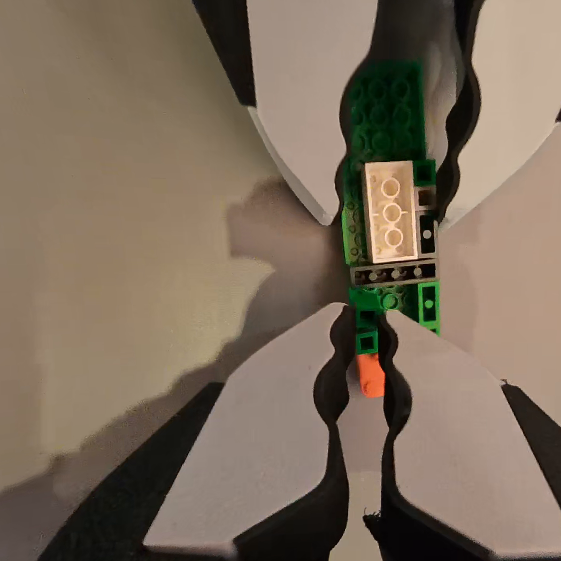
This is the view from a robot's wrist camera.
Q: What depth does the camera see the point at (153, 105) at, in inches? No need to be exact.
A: Approx. 6 in.
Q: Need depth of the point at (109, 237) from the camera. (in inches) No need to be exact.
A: Approx. 7 in.
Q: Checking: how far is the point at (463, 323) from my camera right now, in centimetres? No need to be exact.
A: Approx. 17 cm.
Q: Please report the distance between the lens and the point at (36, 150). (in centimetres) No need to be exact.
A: Approx. 17 cm.
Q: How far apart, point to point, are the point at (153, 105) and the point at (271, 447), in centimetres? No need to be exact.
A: Approx. 13 cm.
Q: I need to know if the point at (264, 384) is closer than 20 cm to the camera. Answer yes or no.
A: Yes.
